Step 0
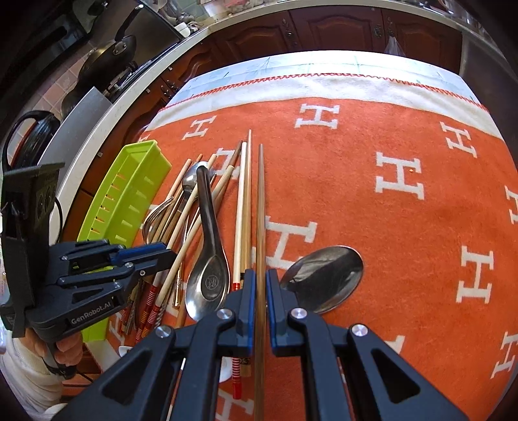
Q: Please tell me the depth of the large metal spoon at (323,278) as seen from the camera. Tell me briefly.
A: The large metal spoon at (323,278) sits about 4.4 in away.
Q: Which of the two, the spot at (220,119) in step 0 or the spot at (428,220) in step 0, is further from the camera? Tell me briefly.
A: The spot at (220,119) in step 0 sits farther back.
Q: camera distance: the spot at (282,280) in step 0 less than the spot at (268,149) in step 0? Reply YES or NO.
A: YES
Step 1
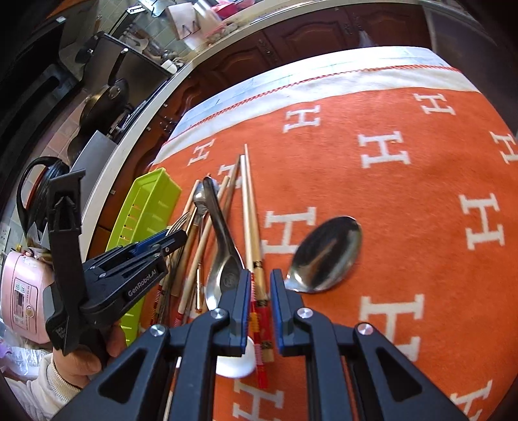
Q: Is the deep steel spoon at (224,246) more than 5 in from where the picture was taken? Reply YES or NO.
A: YES
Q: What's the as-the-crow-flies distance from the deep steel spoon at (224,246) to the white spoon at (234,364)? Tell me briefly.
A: Best guess: 4.1 in.
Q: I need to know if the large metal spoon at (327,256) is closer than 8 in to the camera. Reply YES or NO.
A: YES
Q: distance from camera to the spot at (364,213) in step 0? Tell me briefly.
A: It's roughly 5.3 in from the lens.
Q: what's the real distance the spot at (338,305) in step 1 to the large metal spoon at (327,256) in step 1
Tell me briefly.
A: Looks like 1.4 in.
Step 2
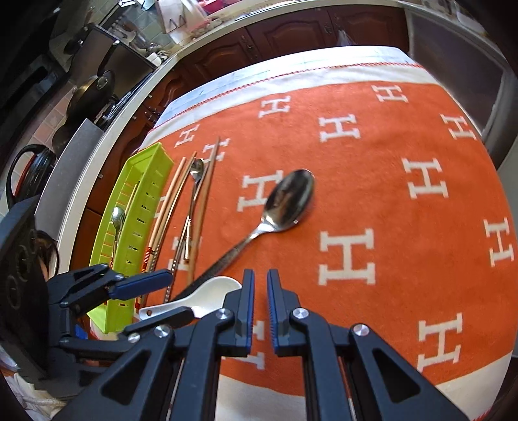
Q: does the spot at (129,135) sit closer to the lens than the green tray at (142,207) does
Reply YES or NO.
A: NO
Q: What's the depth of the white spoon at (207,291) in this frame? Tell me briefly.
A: It's 6.9 in away.
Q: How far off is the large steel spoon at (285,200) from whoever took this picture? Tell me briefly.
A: About 6.6 in.
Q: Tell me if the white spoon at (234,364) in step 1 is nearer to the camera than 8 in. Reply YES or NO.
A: YES
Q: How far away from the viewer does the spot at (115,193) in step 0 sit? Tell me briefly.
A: It's roughly 10.4 in from the lens.
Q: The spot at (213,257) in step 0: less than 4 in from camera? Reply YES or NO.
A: NO
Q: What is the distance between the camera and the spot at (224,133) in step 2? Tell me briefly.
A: It's 10.9 in away.
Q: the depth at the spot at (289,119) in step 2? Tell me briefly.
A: 9.2 in or so.
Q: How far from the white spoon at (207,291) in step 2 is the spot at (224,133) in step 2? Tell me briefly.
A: That's roughly 8.9 in.
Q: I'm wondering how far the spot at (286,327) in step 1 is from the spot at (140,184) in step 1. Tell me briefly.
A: Looks like 13.9 in.
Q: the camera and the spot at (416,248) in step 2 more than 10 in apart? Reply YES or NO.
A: NO
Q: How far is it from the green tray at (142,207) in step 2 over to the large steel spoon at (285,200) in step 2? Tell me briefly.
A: Around 8.1 in, point to point.
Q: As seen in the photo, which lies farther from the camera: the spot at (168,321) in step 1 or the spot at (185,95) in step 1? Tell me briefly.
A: The spot at (185,95) in step 1 is the more distant one.
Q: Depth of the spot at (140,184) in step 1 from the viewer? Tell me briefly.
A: The depth is 12.4 in.
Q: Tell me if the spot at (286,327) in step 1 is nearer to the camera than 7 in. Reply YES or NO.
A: YES
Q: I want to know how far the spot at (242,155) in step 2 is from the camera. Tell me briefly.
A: About 9.4 in from the camera.
